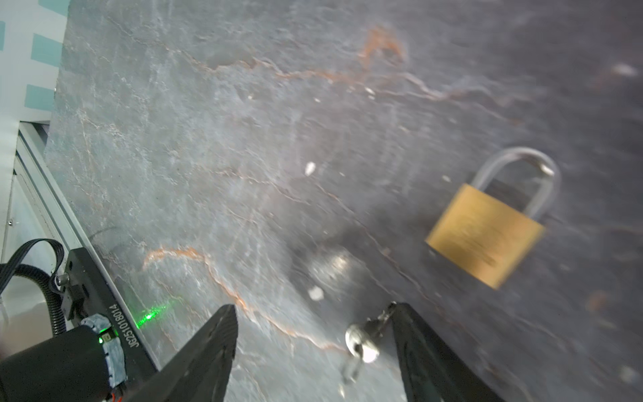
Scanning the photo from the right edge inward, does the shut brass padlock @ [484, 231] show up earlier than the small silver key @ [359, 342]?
yes
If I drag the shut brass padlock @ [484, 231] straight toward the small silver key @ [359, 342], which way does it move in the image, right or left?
left
